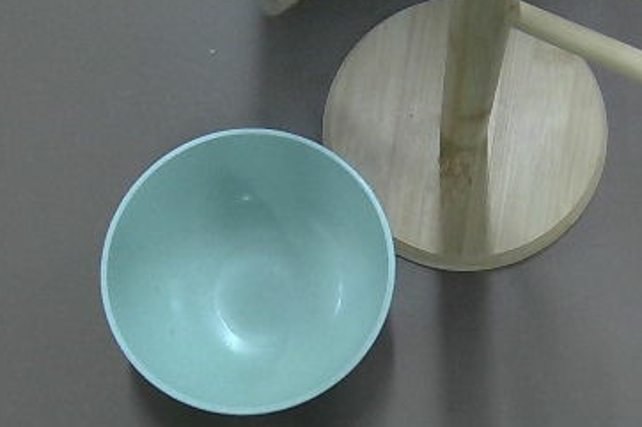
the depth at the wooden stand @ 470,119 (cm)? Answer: Estimated at 39.6 cm.
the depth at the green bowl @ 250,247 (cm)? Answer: Estimated at 42.8 cm.
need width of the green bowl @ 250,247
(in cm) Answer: It measures about 13.5 cm.
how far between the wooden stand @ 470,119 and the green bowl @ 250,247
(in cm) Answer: It's about 13.0 cm.
